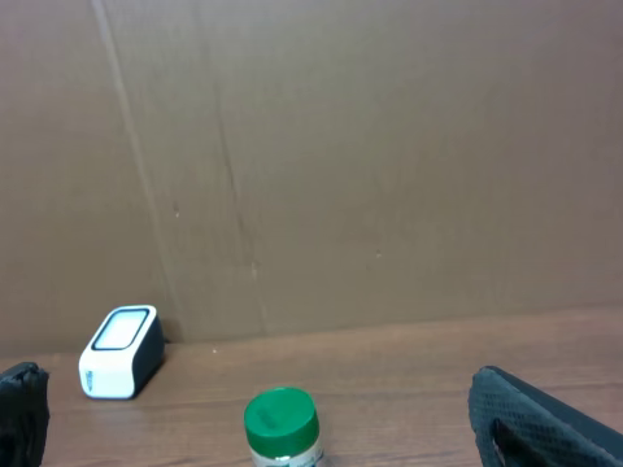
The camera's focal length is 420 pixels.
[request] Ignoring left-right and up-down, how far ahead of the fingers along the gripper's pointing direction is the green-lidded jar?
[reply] roughly 7.8 inches
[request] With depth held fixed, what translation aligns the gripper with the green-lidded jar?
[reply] right 0.3 inches, then down 9.0 inches
